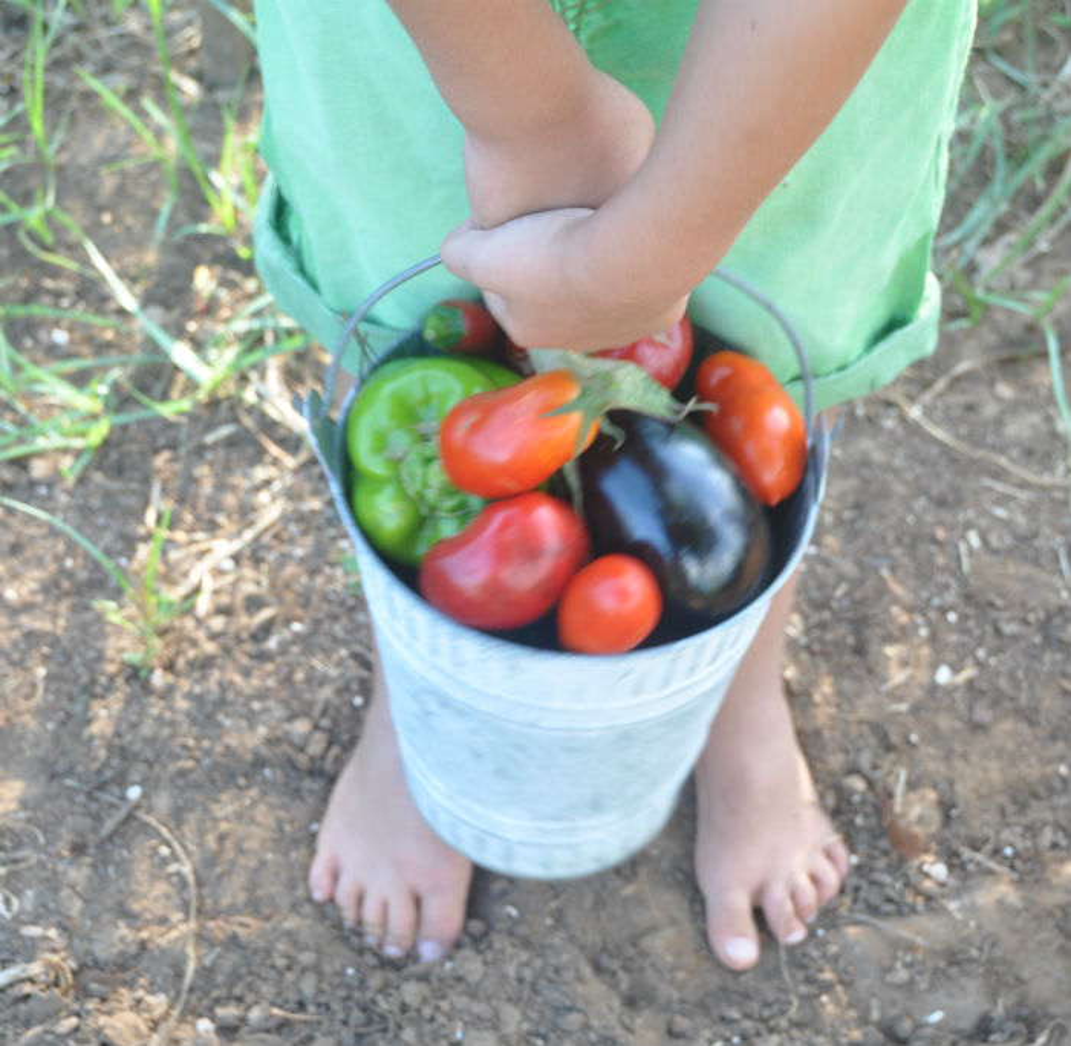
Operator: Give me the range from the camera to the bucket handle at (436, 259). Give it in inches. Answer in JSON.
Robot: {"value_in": 27.4}
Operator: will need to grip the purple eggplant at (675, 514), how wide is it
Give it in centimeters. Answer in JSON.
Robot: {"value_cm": 8.8}
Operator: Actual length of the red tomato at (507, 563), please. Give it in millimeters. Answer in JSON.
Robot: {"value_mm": 69}
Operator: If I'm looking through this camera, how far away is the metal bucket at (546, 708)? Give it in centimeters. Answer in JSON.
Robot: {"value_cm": 71.5}
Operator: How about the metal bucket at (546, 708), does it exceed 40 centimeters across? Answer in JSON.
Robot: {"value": false}
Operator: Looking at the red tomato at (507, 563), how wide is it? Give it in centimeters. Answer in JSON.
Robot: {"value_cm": 4.8}
